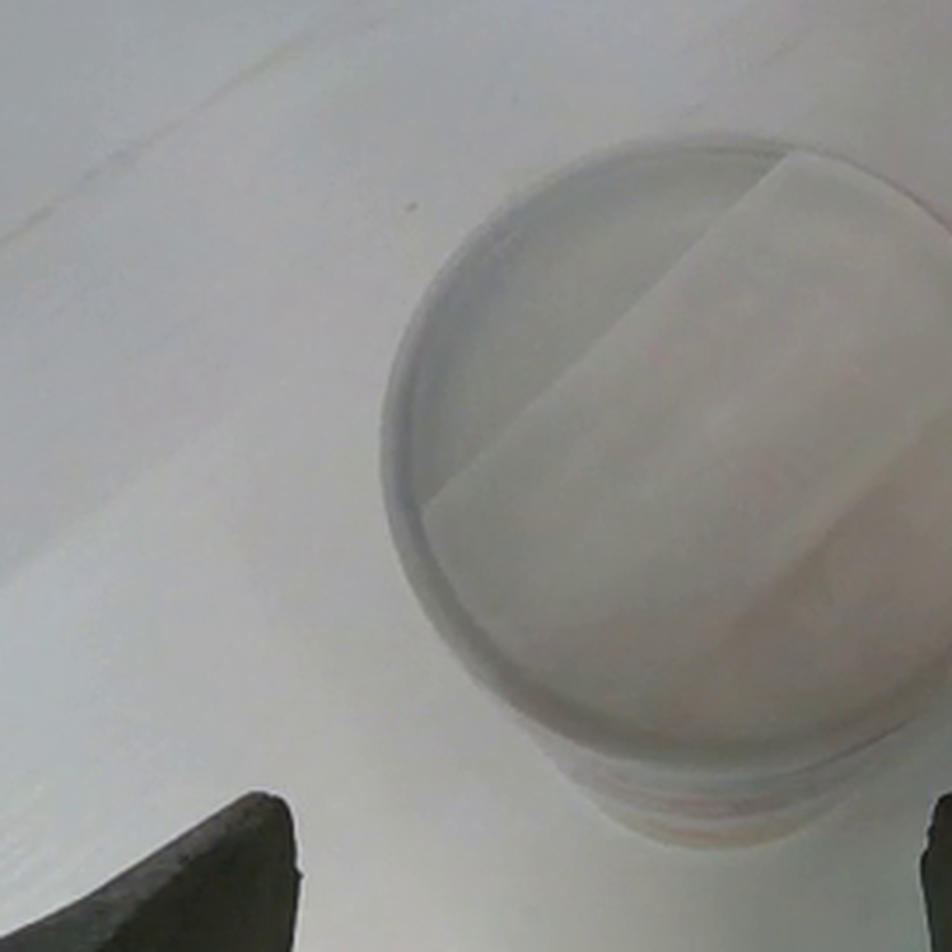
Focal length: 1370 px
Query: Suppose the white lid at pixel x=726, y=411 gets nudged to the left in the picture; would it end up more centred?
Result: Yes.
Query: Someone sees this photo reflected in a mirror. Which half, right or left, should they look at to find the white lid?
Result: Left.
